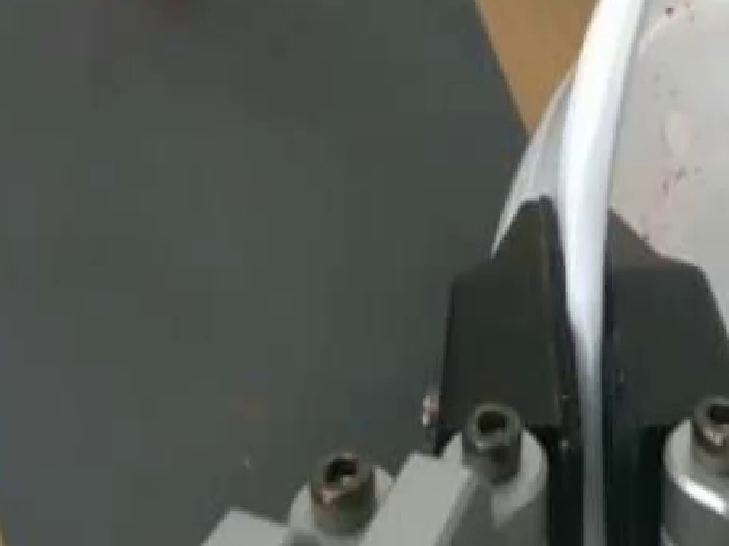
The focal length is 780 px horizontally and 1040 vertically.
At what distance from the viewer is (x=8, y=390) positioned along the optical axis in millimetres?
471

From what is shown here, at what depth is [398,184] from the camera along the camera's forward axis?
1.917ft

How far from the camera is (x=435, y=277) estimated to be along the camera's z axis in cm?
57.0

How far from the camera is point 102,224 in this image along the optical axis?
513mm

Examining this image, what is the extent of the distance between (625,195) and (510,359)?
0.101m

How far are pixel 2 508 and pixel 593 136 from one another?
42.0cm

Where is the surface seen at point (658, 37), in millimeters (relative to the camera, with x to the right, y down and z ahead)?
(75, -45, 189)

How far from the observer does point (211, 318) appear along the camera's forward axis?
1.689ft

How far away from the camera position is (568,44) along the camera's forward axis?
0.684 metres

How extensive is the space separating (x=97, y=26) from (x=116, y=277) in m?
0.136

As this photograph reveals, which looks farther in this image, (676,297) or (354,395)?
(354,395)

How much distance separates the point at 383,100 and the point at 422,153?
1.69 inches

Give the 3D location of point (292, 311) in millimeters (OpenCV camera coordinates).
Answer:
(-45, 18, 532)

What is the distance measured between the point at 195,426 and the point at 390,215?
6.82 inches

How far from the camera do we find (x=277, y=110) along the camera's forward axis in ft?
1.878

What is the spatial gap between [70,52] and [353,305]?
22.1 cm

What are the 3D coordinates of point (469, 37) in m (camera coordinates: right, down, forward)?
(0.089, -0.149, 0.650)

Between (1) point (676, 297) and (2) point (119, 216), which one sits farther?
(2) point (119, 216)

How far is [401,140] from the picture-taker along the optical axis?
0.598m

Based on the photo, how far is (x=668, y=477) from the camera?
0.086m
